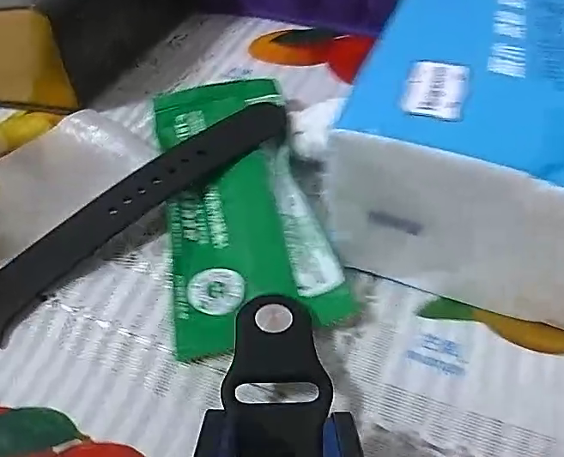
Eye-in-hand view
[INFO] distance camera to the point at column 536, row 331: 14.9 centimeters.
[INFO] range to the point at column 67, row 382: 14.6 centimeters.
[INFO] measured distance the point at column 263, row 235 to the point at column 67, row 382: 7.8 centimeters.
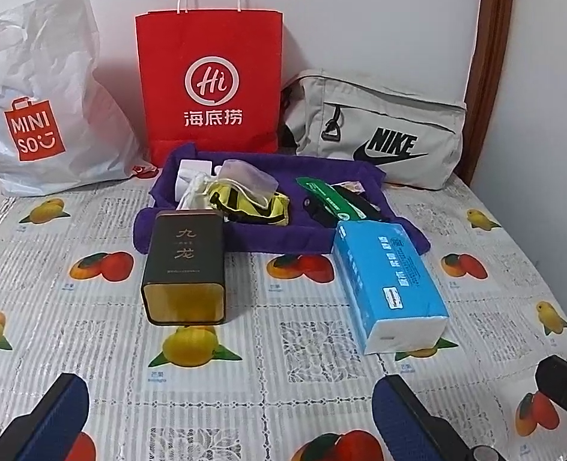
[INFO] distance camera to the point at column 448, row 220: 59.4 centimeters.
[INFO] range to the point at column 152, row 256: 34.9 centimeters.
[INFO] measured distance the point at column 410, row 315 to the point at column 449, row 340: 10.0 centimeters.
